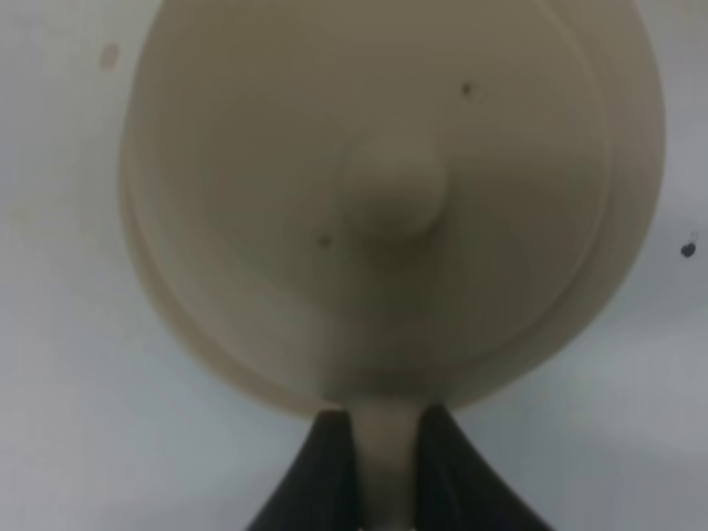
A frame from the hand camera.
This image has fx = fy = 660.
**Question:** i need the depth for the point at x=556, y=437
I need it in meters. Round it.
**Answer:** about 0.17 m

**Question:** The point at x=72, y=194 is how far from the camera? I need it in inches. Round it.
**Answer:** about 6 in

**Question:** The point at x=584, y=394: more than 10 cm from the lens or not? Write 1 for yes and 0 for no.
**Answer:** 1

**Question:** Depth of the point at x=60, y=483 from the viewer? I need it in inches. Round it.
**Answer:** about 6 in

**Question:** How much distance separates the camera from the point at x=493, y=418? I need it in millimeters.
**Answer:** about 167 mm

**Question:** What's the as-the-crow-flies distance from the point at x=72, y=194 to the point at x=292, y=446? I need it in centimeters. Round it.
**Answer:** about 8 cm

